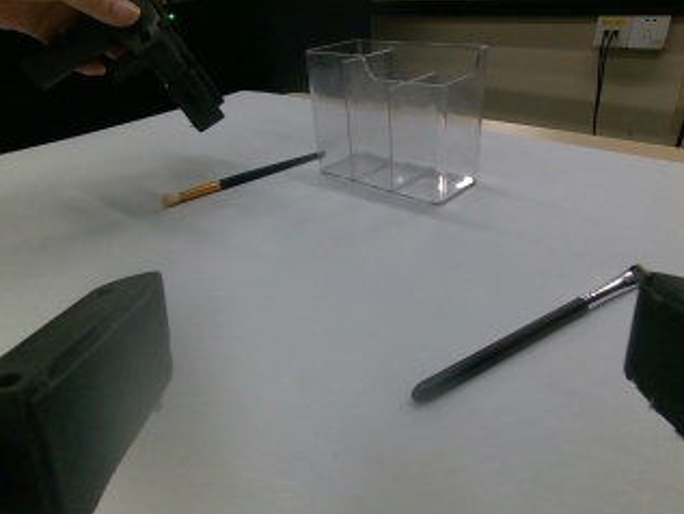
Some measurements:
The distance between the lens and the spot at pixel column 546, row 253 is 27.2 centimeters.
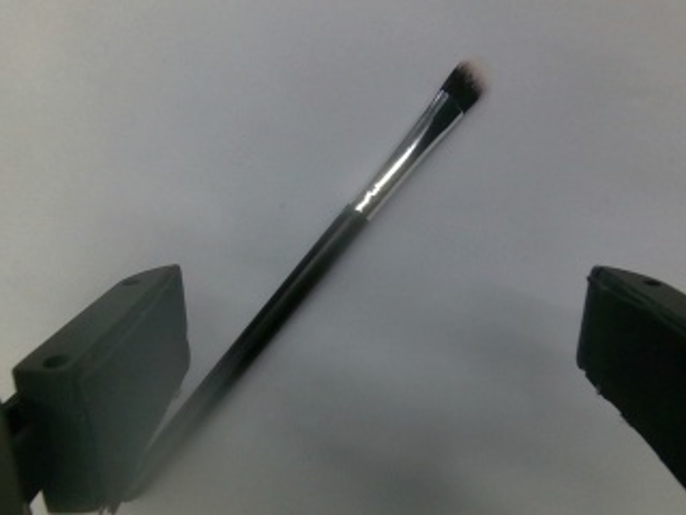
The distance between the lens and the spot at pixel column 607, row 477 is 12.9 centimeters.
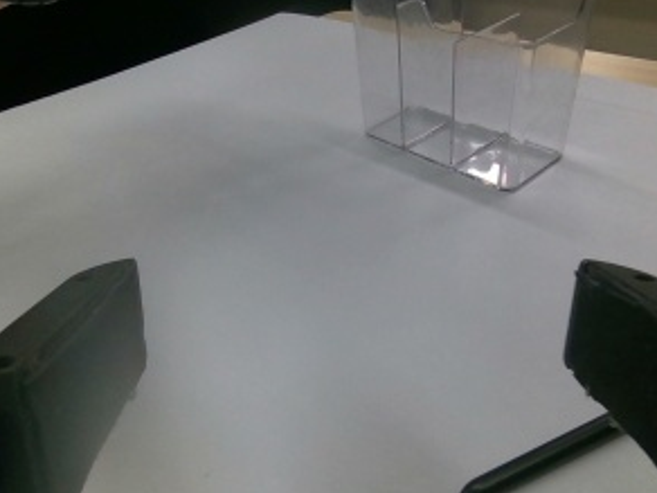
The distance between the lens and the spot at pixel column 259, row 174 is 34.0 centimeters.
